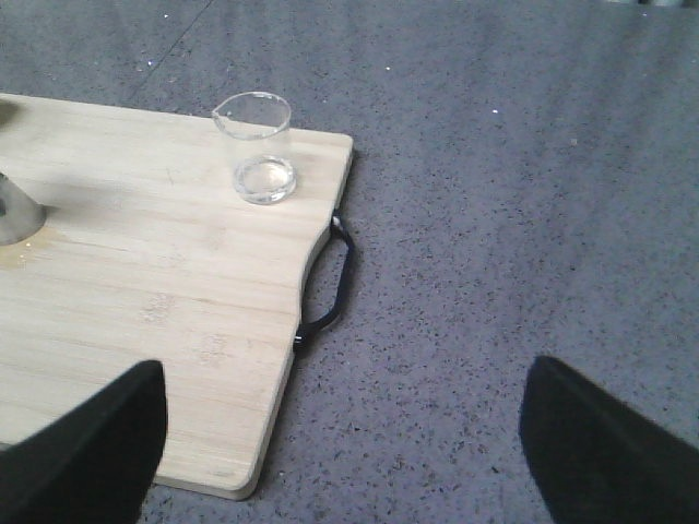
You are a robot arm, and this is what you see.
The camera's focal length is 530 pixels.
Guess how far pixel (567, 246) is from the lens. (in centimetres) It's roughly 37.2 centimetres from the lens.
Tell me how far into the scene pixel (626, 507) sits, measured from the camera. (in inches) About 3.1 inches.
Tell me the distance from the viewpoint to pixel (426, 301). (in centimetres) Roughly 33.9 centimetres from the viewpoint.
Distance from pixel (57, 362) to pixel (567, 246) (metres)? Roughly 0.323 metres.
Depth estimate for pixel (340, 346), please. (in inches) 12.5 inches, roughly.
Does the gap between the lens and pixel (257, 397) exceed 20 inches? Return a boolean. False
